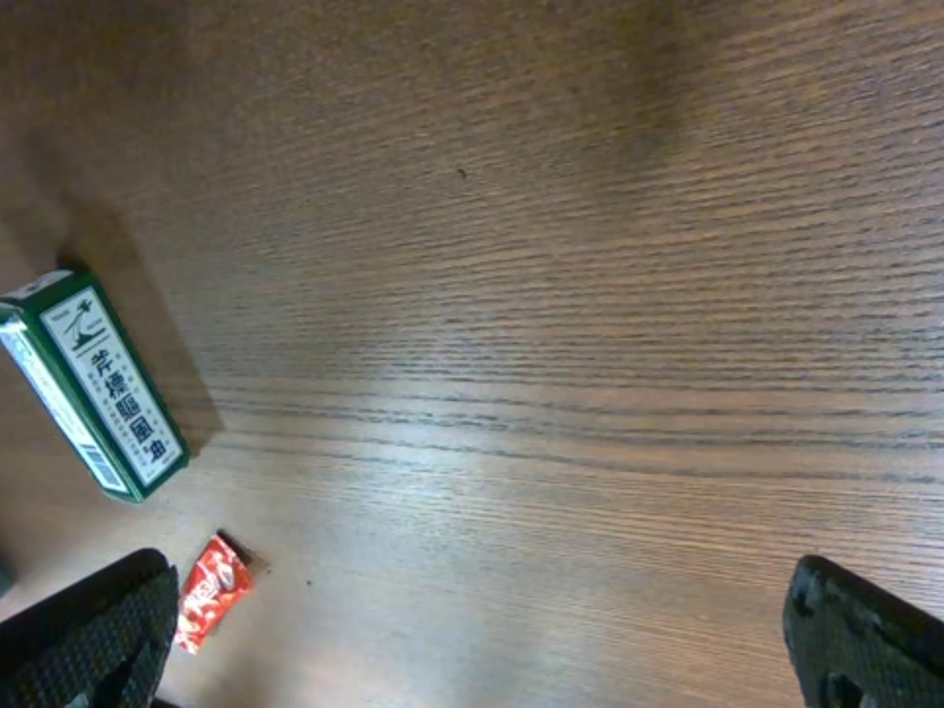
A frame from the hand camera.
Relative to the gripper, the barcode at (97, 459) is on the left.
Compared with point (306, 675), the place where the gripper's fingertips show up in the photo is higher.
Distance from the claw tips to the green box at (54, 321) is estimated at 21.7cm.
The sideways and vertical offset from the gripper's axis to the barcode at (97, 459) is 16.1cm to the left and 8.0cm down.
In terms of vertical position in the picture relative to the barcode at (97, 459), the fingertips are further down.
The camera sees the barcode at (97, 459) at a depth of 26.6cm.
